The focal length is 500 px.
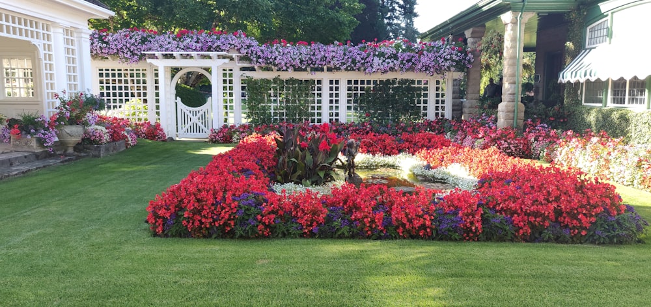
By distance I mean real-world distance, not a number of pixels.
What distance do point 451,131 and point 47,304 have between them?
38.3ft

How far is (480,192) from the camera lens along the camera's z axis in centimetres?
586

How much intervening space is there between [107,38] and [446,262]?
12.8m

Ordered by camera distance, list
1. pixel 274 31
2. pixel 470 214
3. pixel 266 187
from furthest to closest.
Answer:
pixel 274 31, pixel 266 187, pixel 470 214

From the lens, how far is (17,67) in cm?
1169

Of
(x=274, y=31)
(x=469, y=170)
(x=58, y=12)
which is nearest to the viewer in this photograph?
(x=469, y=170)

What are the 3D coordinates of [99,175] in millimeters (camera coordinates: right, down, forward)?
(-3800, 377, 8375)

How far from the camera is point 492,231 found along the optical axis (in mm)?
4930

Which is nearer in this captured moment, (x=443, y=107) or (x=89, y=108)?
(x=89, y=108)

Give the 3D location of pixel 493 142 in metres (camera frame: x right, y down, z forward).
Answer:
(3.73, -0.24, 11.05)

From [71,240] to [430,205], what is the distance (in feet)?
11.5

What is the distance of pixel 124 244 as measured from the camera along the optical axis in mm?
4621

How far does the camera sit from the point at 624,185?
26.0 ft

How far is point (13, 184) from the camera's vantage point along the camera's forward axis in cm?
748

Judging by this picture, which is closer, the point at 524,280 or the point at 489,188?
the point at 524,280

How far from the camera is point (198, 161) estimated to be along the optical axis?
33.4 feet

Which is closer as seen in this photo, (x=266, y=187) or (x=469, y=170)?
(x=266, y=187)

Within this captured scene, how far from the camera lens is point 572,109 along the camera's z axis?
43.1 ft

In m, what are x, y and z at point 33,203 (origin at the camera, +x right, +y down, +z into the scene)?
(-3.69, 0.64, 6.30)

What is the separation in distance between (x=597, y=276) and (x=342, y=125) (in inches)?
425

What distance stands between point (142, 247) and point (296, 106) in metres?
10.8

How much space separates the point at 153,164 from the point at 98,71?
732 centimetres

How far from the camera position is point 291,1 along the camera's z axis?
23031 mm
